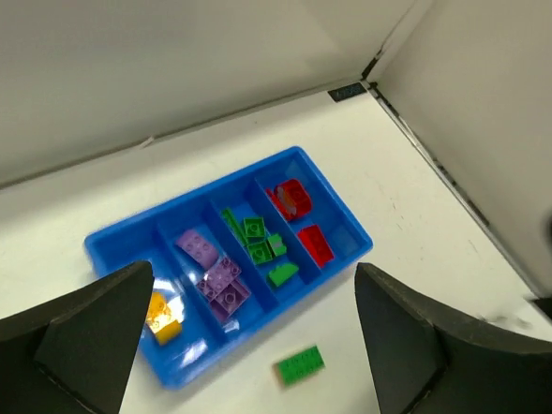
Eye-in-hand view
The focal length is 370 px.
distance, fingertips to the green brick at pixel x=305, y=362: 39 cm.
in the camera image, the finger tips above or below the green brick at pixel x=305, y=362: Above.
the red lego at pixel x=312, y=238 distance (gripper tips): 44 cm.
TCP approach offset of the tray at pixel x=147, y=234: 22 cm.
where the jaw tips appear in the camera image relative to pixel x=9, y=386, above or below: Above.
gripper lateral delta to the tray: 15 cm to the left.
